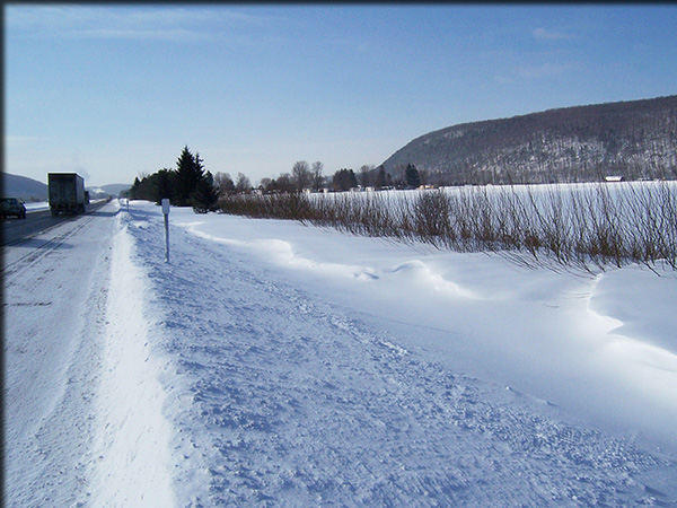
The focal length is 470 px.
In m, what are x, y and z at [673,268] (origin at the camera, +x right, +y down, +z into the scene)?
(5.81, 0.24, 8.23)

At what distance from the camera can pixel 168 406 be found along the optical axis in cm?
355

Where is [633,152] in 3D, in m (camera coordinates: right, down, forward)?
(6.13, -2.10, 9.86)

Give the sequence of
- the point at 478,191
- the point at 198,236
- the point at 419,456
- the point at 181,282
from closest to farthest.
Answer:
1. the point at 419,456
2. the point at 181,282
3. the point at 478,191
4. the point at 198,236

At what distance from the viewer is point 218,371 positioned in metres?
4.33

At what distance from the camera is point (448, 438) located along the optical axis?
3545 millimetres

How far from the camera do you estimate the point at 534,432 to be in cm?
384

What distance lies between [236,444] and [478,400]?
7.88 feet

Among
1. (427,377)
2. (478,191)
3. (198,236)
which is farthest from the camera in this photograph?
(198,236)

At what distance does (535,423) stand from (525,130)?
107 feet

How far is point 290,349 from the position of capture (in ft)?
18.0

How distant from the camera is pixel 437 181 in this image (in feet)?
54.0

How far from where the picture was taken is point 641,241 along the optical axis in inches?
394

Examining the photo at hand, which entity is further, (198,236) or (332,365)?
(198,236)

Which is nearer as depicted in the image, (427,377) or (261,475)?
(261,475)

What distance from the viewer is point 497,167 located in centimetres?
1434

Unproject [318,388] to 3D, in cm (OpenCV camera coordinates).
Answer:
(-18, 121, 425)

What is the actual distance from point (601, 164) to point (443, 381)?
26.0 ft

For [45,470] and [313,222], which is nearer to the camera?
[45,470]

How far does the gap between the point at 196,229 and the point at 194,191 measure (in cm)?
2239

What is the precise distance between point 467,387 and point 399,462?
1863mm

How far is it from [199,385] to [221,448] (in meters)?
0.98

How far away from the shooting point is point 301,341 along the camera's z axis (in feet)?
19.1
